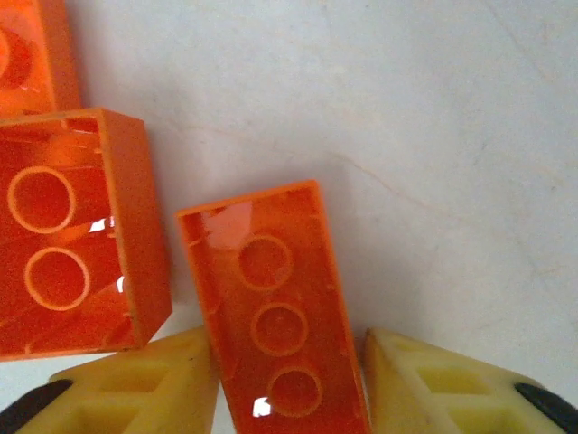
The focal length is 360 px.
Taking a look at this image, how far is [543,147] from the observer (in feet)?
0.28

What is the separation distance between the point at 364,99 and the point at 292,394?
0.237ft

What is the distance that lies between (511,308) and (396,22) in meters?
0.08

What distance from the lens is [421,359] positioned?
73 millimetres

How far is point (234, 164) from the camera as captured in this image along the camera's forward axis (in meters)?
0.09

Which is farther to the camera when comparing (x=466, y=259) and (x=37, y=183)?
(x=466, y=259)

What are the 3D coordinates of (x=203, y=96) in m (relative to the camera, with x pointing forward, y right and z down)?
(0.086, -0.020, -0.029)

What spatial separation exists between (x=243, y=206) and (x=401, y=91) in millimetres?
47

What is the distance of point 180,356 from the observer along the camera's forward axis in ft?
0.24

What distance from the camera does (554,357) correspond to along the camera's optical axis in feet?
0.31

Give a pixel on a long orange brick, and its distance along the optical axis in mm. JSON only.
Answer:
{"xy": [275, 312], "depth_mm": 81}

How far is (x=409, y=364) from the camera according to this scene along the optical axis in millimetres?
71

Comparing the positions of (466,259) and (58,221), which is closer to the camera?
(58,221)

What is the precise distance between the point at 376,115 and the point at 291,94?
0.83 inches

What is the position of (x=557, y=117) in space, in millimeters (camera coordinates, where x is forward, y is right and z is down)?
(85, 66, -24)

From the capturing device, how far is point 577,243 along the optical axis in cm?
9.0

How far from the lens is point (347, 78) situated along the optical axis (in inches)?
3.34

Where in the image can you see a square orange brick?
[72, 235]
